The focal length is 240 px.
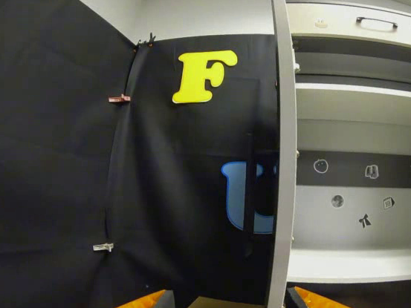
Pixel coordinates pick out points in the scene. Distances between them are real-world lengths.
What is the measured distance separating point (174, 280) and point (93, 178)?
0.632 m

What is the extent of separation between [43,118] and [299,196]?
913mm

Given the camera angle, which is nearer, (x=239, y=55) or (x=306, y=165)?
(x=306, y=165)

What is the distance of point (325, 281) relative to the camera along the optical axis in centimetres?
37.3

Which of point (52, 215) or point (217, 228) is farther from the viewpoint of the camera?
point (217, 228)

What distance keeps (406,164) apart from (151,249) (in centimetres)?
109.5

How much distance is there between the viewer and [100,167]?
937 millimetres

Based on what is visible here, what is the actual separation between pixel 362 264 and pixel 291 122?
19.52 inches

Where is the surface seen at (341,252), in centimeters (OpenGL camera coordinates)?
(38.1, -30.6, -53.5)

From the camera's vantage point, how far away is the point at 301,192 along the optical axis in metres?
0.681

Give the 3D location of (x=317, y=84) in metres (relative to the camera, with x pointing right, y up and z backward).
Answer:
(0.248, 0.186, -0.478)

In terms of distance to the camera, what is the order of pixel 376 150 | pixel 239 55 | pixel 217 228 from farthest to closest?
pixel 239 55
pixel 217 228
pixel 376 150

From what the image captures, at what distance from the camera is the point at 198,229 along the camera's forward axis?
0.970m

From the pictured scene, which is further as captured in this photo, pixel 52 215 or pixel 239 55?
pixel 239 55

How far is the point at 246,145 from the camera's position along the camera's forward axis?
38.67 inches

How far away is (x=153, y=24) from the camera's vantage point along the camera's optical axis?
132.1 cm

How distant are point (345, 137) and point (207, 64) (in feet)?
2.531

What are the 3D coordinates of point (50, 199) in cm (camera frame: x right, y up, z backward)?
(-54.6, -15.7, -68.8)

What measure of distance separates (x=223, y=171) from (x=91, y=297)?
83.4 cm

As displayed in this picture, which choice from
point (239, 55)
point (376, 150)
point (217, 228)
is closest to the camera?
point (376, 150)

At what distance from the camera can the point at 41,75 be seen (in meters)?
0.668

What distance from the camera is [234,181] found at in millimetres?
969

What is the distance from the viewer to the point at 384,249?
51.6cm
